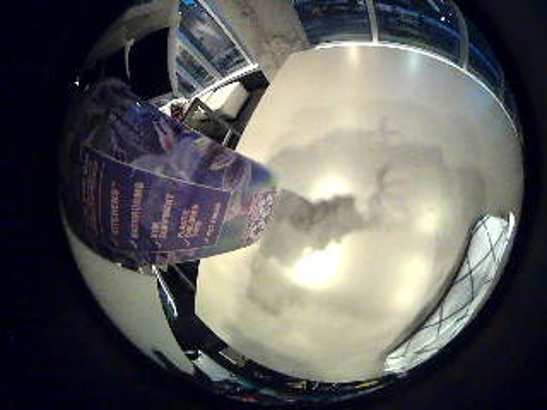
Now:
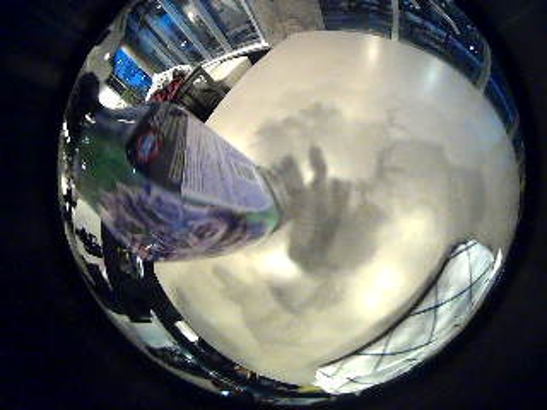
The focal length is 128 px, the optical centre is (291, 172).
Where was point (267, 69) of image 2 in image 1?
[281, 99]
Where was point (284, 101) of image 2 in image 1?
[315, 135]
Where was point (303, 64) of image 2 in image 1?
[317, 91]
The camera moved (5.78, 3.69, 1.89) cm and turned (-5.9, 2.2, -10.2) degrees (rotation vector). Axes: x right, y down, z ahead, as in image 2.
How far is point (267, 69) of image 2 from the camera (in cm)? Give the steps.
Same point in image 1: (281, 99)
Lens distortion: too large to triangulate
Depth by eye ≈ 25.4 cm
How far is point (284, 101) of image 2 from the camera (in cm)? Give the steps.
Same point in image 1: (315, 135)
Lens distortion: small
Corrected for the turn = (315, 135) rotated by (5.9, -2.2, 10.2) degrees = (318, 125)
Disparity in x = 318 - 284 = 34 px
Pixels from centre = 318 - 291 = 27 px
Depth = (focal length × move right - pixels from centre × move ahead) / disparity = (128 × 5.78 - 27 × 1.89) / 34 = (739.84 - 51.03) / 34 = 688.81 / 34 = 20.3 cm
